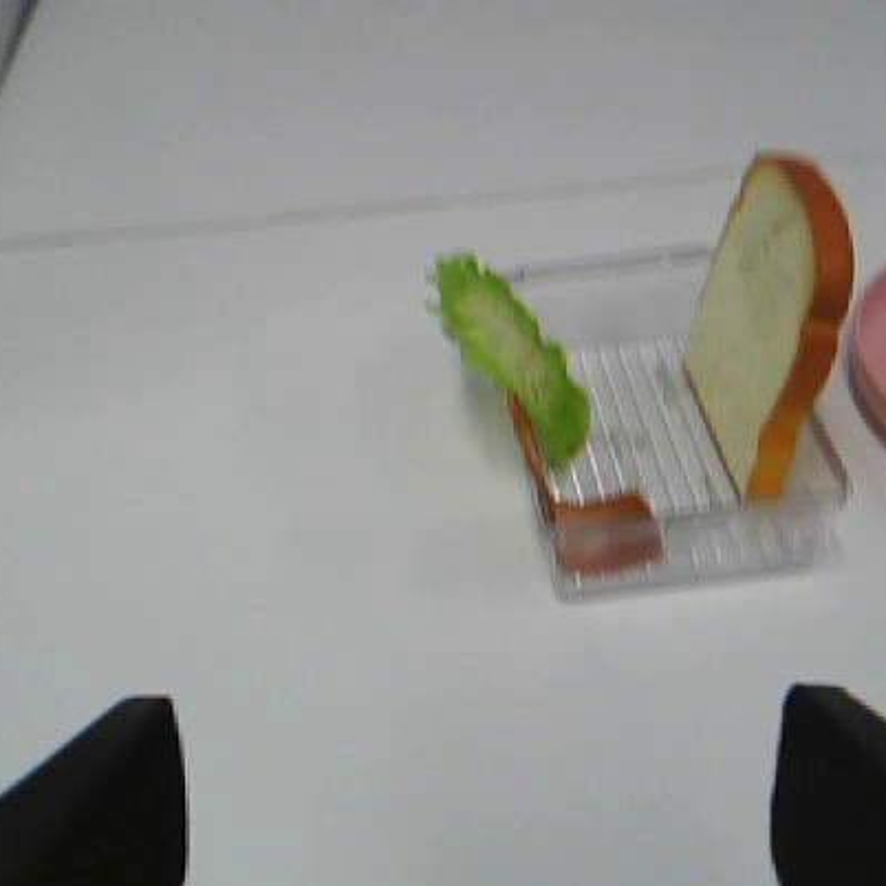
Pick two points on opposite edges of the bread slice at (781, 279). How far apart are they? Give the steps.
Real size ≈ 14.6 cm
Opposite edges: (727, 470), (814, 165)
Size in the image = √((814 − 727)² + (470 − 165)²) = 317 px
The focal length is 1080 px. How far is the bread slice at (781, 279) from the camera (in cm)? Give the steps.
Distance from the camera = focal length × real size / size in the image = 1080 × 14.6 / 317 = 49.7 cm
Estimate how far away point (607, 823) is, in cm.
41.0
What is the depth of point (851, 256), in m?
0.443
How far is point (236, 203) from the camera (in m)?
0.740
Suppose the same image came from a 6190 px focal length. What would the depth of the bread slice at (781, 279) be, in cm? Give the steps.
Distance from the camera = focal length × real size / size in the image = 6190 × 14.6 / 317 = 285.1 cm
